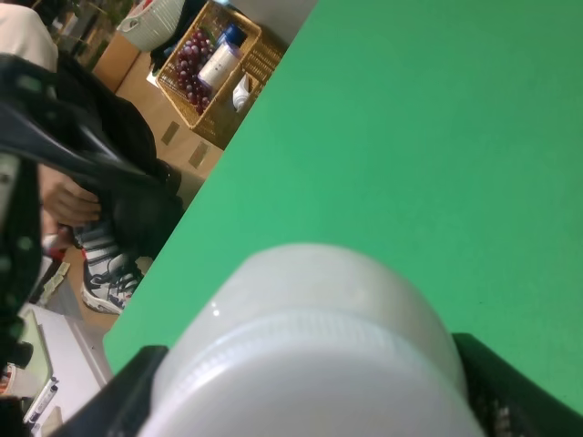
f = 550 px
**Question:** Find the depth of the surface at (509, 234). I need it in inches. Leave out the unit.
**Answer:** 16.5

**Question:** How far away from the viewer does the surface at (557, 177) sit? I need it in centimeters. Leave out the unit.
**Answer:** 41.2

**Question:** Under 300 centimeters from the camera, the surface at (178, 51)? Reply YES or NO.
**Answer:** YES

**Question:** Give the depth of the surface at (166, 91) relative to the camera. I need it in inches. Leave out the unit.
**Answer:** 48.4

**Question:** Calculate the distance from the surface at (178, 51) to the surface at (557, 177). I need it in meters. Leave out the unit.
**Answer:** 0.998

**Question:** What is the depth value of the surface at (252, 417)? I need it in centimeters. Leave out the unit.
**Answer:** 9.4

